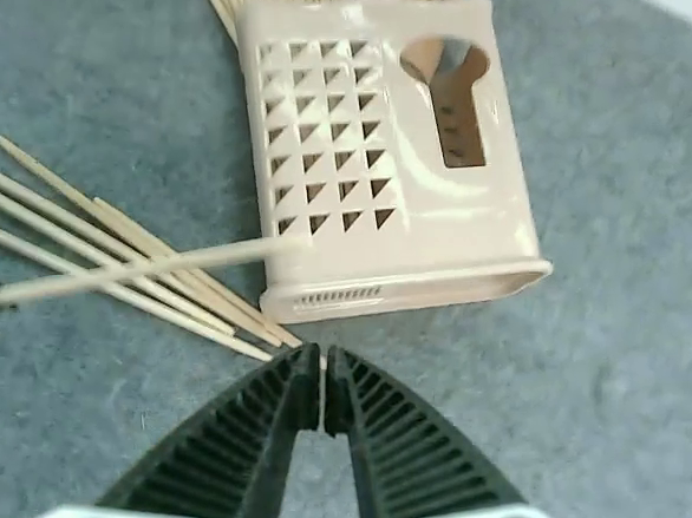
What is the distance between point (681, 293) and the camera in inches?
13.30

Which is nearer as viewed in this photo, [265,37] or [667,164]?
[265,37]

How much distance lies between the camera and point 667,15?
16.12 inches

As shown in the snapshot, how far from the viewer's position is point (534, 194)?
0.347 metres

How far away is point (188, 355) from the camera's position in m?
0.292

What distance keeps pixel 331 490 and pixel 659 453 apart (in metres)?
0.190

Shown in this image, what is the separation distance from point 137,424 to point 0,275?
0.111 metres

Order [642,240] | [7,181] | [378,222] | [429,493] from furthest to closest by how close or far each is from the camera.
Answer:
[642,240] → [7,181] → [378,222] → [429,493]

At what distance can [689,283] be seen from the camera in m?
0.341

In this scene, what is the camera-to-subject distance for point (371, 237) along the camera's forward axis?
9.78 inches

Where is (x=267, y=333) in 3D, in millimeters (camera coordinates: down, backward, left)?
(41, -297, 44)

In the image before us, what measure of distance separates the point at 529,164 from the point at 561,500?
205 mm

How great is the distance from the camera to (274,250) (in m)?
0.247

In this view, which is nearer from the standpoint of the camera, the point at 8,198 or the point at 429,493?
the point at 429,493

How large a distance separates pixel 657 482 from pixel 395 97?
0.259 metres

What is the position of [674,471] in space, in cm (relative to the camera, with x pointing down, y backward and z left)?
(12.2, -30.2, -18.8)

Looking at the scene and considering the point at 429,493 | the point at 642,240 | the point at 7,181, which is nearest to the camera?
the point at 429,493

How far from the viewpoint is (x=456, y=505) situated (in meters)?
0.081

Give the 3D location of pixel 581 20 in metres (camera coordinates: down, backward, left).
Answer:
(-0.179, -0.397, -0.176)

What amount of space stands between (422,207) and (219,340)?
13.3cm

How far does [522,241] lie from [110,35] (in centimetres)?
28.5

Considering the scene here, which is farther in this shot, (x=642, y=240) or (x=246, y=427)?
(x=642, y=240)

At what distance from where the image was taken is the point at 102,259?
0.984ft
